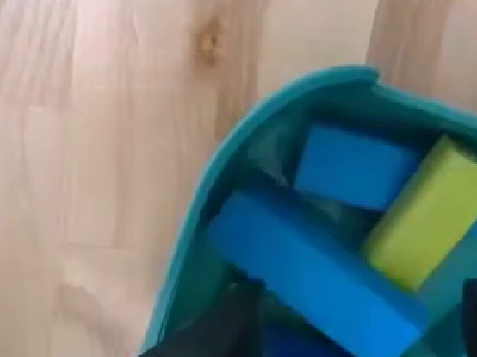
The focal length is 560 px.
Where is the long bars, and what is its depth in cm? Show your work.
Pixel: (312, 276)
Edges: (225, 199), (414, 342)
Size in the image = √((414 − 225)² + (342 − 199)²) = 237 px
Actual size ≈ 7.4 cm
Distance from the camera = focal length × actual size / size in the image = 560 × 7.4 / 237 = 17.5 cm
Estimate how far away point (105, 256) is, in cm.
19.7
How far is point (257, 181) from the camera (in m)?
0.185
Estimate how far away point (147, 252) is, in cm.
20.0
